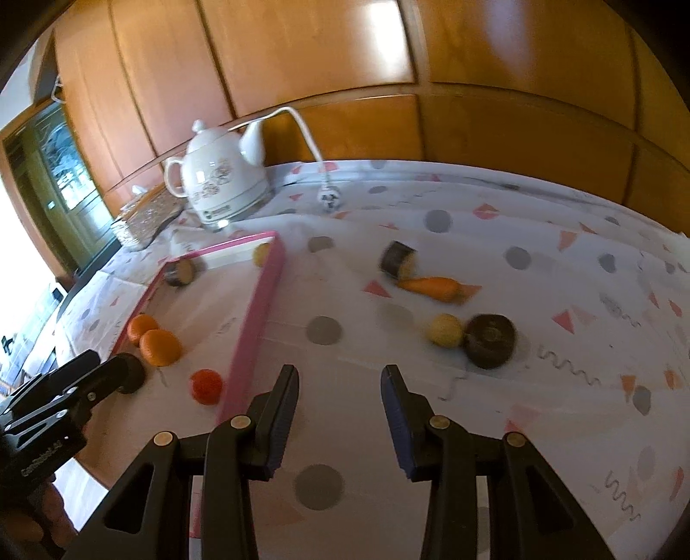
How far off is the carrot at pixel (434, 287) from whoever took this picture in inches? Tell me briefly.

Somewhere near 8.4 inches.

Hey, which is nearer the camera, the point at (203, 354) or the dark round fruit at pixel (490, 340)? Answer in a sentence.

The dark round fruit at pixel (490, 340) is nearer.

I'm trying to figure out if the point at (384, 321) or the yellow ball at pixel (446, 330) is closer to the camera. Which? Tell me briefly.

The yellow ball at pixel (446, 330), I think.

For this image, determine the depth of the patterned cloth at pixel (539, 241). In inches, please. Tell me briefly.

Roughly 9.0 inches.

The carrot at pixel (434, 287) and the yellow ball at pixel (446, 330): distance in inches? Tell me briefly.

approx 1.8 inches

What's the distance to the point at (354, 477) from the camera position in inches? Tell me briefly.

5.3 inches or so.

Is it the point at (180, 150) or the point at (452, 126) that's closer to the camera? Answer in a sentence.

Pretty sure it's the point at (452, 126).

Work out how far the point at (231, 499) is from the camera's viewpoint. In inches, please. Tell me briefly.

1.8 inches from the camera.

